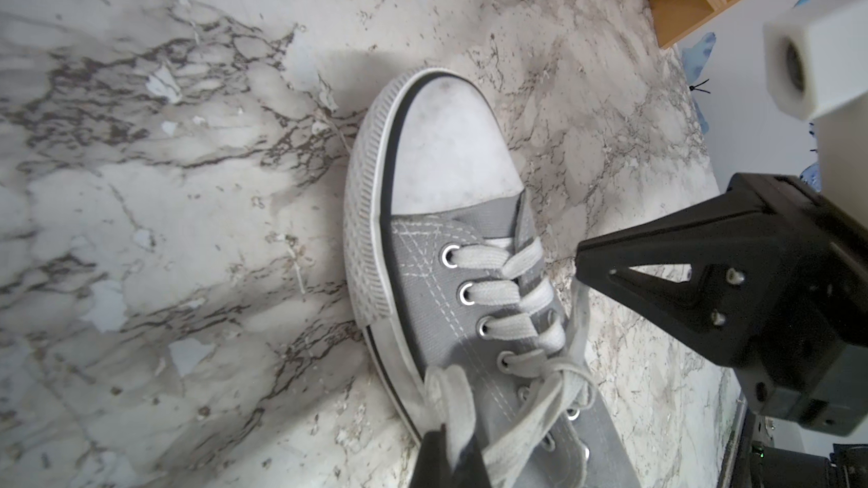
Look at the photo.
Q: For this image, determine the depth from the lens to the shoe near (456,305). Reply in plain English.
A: Roughly 12.9 cm.
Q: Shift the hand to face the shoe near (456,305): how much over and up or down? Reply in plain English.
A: 0.4 cm to the right and 1.3 cm up, roughly.
